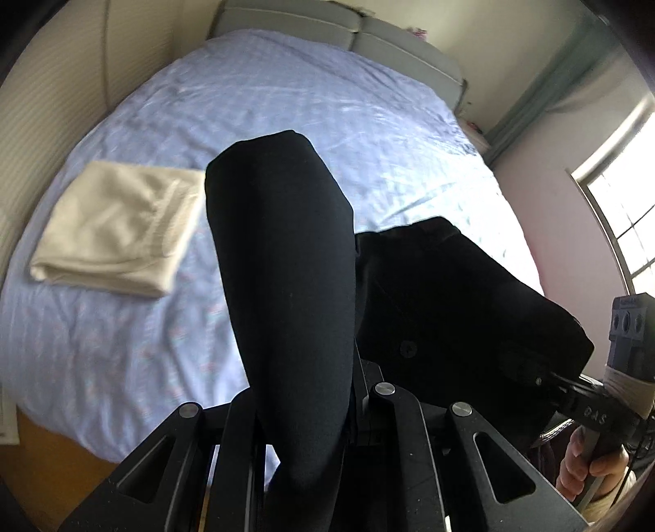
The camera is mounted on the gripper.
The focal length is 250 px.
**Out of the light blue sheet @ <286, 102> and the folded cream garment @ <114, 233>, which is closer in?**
The folded cream garment

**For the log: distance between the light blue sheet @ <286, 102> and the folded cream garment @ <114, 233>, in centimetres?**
62 centimetres

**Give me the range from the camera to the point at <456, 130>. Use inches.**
45 inches

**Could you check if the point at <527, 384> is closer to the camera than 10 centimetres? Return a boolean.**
False

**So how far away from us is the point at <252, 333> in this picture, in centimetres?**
7 centimetres

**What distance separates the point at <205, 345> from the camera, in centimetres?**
31 centimetres

